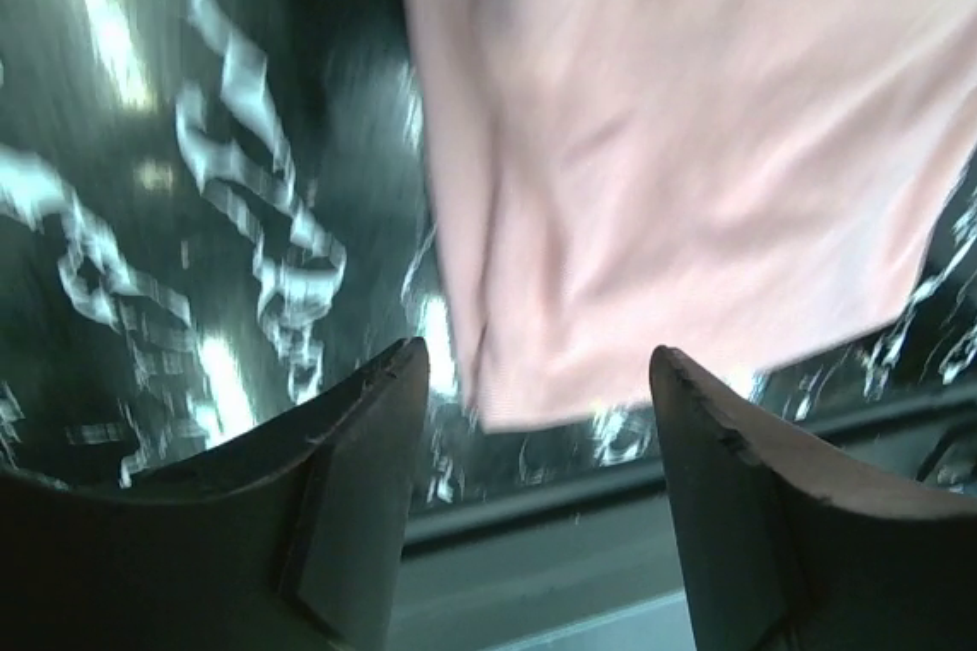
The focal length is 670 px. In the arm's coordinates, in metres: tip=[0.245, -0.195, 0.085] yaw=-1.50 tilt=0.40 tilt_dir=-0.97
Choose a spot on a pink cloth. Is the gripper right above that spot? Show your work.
Pink cloth: pixel (714, 79)
Where the gripper would land: (468, 212)
Gap right in the image ≈ 0.066 m
Gap up in the image ≈ 0.038 m
Image right, in the arm's axes = (cos(yaw), sin(yaw)) = (cos(-1.50), sin(-1.50)) = (0.071, -0.997)
Image up, in the arm's axes = (-sin(yaw), cos(yaw)) = (0.997, 0.071)
Move = gap right × image right + gap up × image up = 0.066 × (0.071, -0.997) + 0.038 × (0.997, 0.071) = (0.043, -0.063) m
New position = tip + move = (0.245, -0.195) + (0.043, -0.063) = (0.288, -0.258) m
Distance to move = √(0.043² + (-0.063)²) = 0.076 m
Lined up (within 0.02 m)? 0.076 ≥ 0.02, so no
